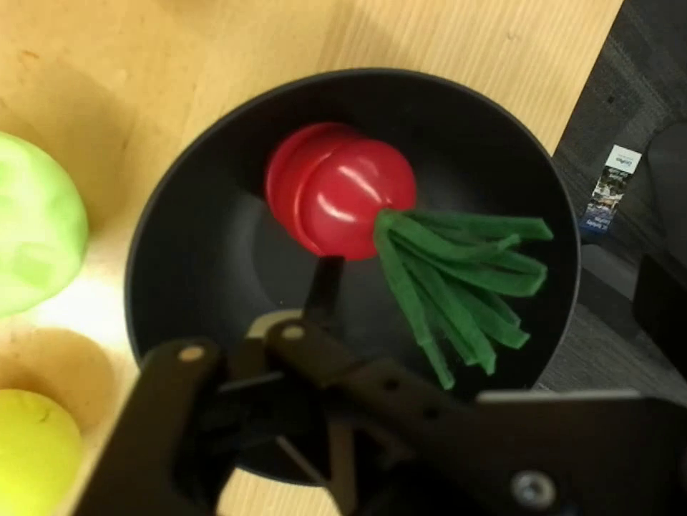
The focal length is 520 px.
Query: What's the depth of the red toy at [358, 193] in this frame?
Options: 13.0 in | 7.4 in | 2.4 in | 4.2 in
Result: 7.4 in
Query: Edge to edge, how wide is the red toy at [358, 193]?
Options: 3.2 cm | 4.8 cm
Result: 4.8 cm
